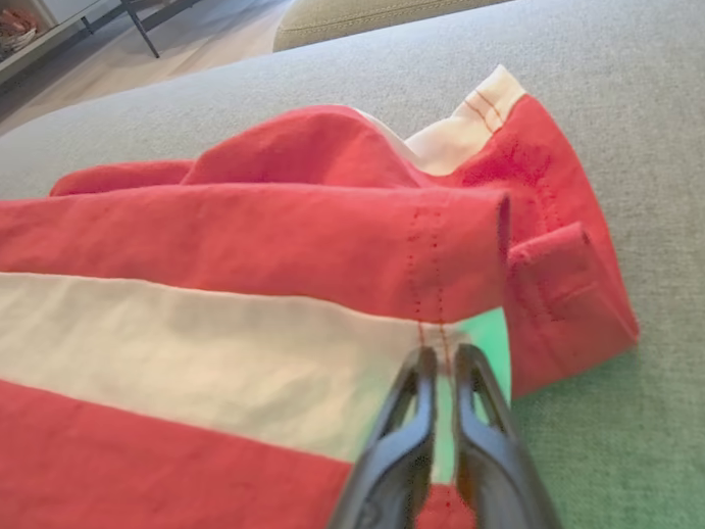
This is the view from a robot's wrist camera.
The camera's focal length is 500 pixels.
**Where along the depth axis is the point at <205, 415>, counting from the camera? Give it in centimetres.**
13.2

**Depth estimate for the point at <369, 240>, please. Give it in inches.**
4.6

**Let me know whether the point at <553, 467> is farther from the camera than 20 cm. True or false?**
false

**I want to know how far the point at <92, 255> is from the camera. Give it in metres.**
0.172

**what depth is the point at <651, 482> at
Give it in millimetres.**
99

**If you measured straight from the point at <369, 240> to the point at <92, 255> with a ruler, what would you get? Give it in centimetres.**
10.1

